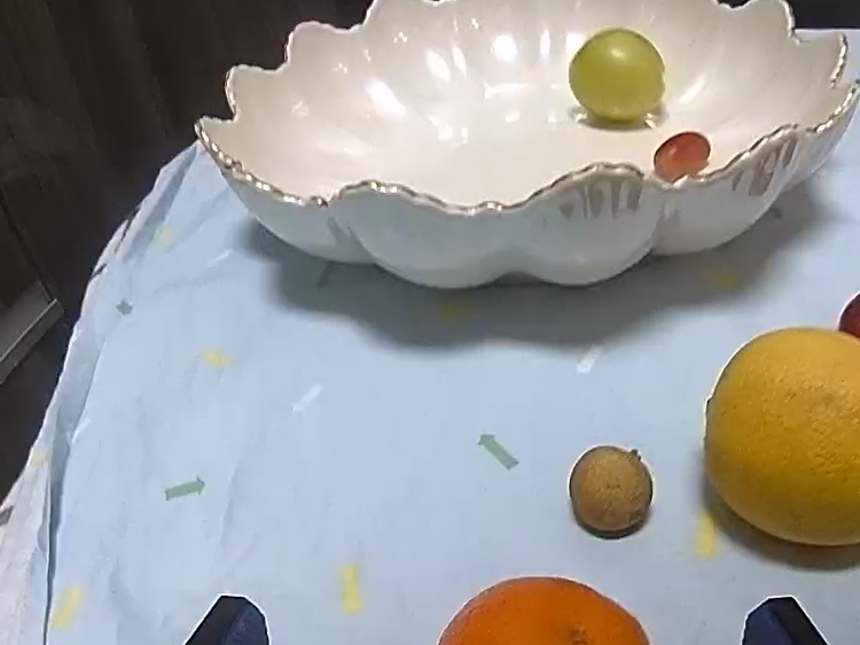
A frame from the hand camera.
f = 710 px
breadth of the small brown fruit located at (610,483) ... 21 mm
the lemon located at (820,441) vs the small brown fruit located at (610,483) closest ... the lemon
